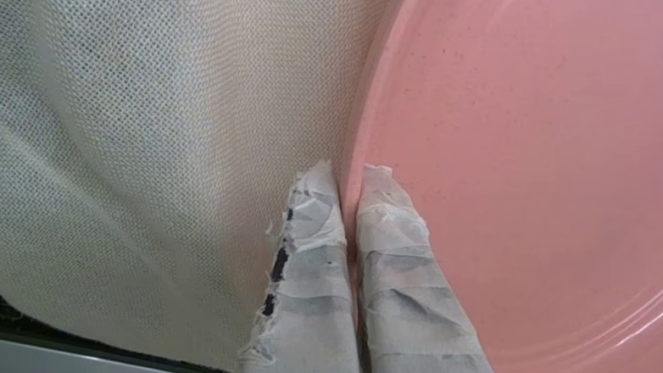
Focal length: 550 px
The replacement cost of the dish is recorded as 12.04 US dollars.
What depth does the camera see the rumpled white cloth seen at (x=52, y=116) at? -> about 108 mm
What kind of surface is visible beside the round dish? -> A pale woven fabric
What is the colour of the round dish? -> The round dish is pink.
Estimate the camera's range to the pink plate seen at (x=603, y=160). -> about 188 mm
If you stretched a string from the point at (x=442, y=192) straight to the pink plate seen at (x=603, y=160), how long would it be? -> about 63 mm
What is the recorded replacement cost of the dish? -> 12.04 US dollars
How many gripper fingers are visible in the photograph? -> Two gripper fingers are visible.
